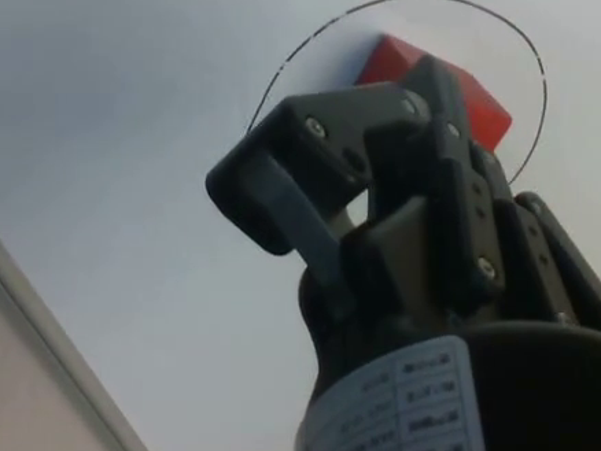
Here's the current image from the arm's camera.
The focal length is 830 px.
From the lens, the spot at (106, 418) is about 476 millimeters away.
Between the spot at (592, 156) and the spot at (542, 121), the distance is 42 millimeters.
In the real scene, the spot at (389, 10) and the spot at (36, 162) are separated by 172 millimeters, point to point.
